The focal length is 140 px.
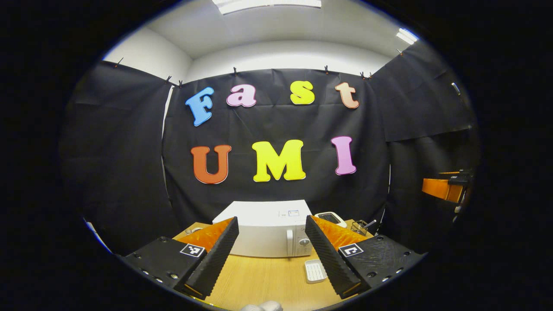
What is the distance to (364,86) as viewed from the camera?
0.837m

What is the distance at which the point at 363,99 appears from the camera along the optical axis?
828mm

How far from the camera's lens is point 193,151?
858 millimetres

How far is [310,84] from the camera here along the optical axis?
3.021ft

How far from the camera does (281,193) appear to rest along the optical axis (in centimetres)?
87.1

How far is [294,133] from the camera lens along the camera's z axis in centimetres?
90.5

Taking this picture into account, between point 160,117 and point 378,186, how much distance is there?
67.26 inches

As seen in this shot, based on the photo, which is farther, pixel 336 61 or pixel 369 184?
pixel 336 61

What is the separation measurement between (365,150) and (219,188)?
104.8cm

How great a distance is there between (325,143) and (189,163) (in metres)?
0.957

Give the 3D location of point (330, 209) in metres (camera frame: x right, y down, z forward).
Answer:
(0.390, 0.408, 0.837)

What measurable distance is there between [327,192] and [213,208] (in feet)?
2.586

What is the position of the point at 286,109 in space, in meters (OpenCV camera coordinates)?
(0.086, -0.375, 0.905)

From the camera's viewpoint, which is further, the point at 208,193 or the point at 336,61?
the point at 336,61

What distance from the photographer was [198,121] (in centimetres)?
88.3

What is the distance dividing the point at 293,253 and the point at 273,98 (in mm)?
1052

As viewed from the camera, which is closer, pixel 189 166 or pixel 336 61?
pixel 189 166

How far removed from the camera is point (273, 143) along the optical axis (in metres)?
0.900

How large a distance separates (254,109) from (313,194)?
0.759m

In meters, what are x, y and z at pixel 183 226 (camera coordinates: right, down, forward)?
(-0.733, 0.640, 0.801)

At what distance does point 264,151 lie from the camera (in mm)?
899
